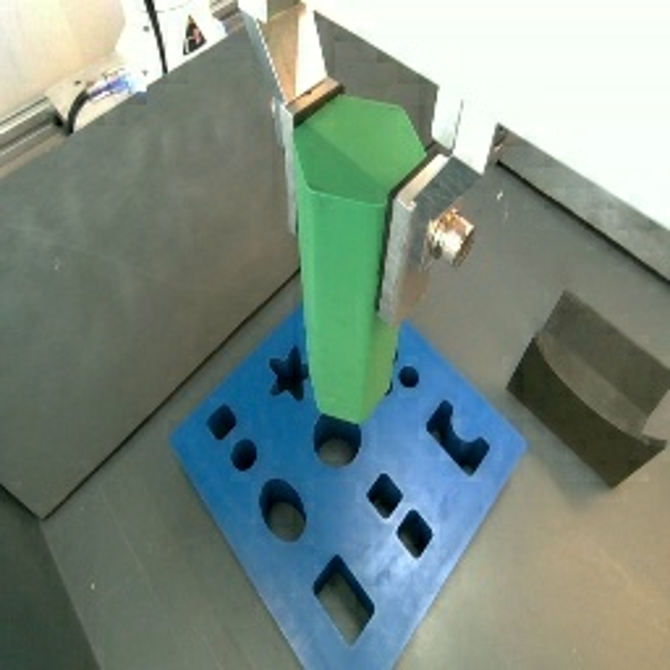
Operator: Please report the distance between the lens and point <346, 134>.
Robot: roughly 5 inches
Operator: Please report the distance between the lens and the blue block at <354, 475>.
Robot: roughly 14 inches
Operator: depth from camera for point <354, 467>
Robot: roughly 14 inches
